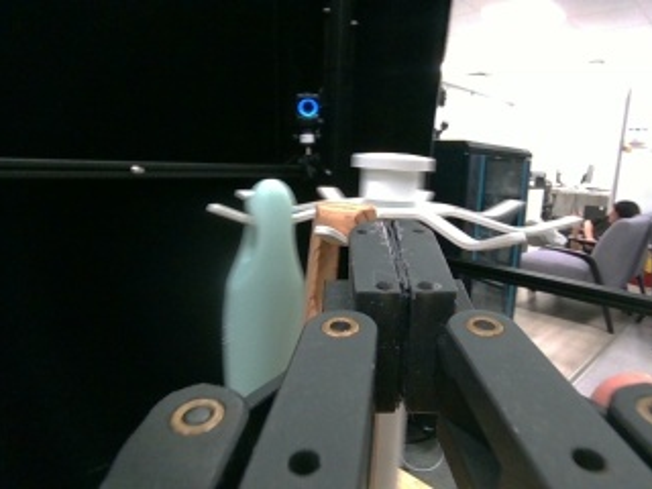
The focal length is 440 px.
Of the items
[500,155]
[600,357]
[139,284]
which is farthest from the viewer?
[600,357]

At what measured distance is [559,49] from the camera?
13.420ft

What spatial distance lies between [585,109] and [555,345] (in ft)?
8.83

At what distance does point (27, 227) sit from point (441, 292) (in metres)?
1.13

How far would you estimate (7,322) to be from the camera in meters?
1.00

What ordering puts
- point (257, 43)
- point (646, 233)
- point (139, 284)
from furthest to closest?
point (646, 233) > point (257, 43) > point (139, 284)

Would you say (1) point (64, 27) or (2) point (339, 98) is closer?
(1) point (64, 27)

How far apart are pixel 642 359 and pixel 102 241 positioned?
108.04 inches

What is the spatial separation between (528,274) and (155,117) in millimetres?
1018

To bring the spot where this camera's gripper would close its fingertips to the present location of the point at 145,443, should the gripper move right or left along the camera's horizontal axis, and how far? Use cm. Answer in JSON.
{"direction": "left", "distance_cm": 3.9}

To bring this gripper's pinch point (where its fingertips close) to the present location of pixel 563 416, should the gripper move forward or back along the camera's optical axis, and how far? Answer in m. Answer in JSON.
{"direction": "back", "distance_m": 0.059}

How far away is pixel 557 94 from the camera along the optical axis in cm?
421.7

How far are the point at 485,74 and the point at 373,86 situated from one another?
3617mm

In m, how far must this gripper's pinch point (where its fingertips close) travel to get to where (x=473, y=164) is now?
1.49

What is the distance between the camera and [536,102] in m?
4.34

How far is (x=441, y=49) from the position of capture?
49.38 inches

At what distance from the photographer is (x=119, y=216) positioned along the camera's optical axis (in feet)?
3.63

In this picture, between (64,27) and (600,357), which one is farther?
(600,357)

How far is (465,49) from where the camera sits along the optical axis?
4281mm

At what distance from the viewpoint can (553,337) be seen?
2695 mm

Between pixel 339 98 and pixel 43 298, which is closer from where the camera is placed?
pixel 43 298

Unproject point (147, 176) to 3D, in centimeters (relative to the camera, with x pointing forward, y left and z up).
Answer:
(109.8, 42.4, 16.4)

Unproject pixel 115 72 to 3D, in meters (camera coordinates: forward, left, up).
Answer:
(1.071, 0.489, 0.402)

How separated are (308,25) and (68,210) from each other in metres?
0.86

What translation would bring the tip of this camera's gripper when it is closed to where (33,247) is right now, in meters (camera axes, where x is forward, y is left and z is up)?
(0.895, 0.647, 0.000)

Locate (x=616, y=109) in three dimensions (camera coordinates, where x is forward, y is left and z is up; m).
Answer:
(3.934, -2.734, 1.277)

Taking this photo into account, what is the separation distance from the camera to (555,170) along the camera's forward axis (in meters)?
4.29
